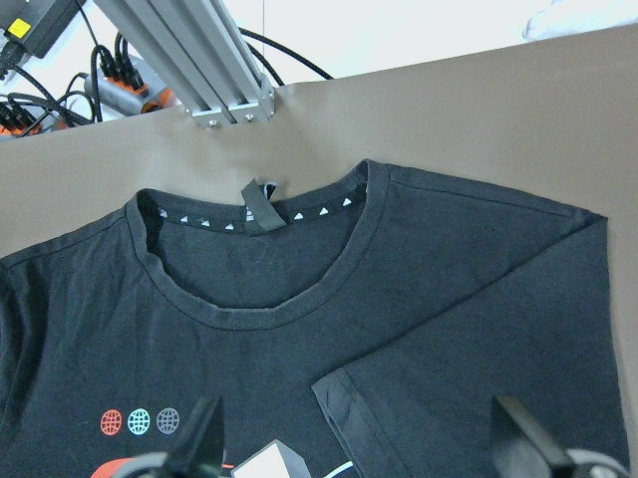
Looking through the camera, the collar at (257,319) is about 13 in away.
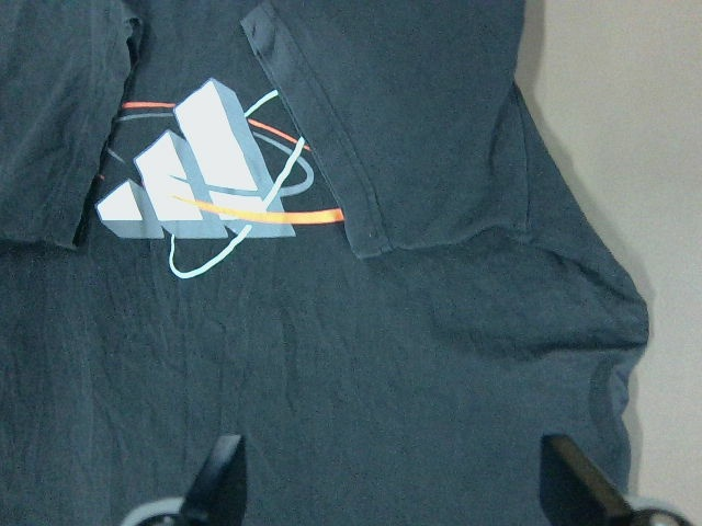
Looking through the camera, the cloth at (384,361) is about 13 in away.
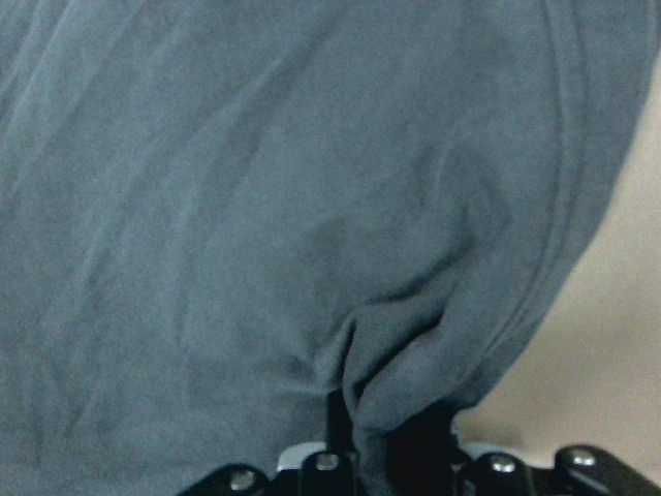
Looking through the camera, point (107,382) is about 7 in away.
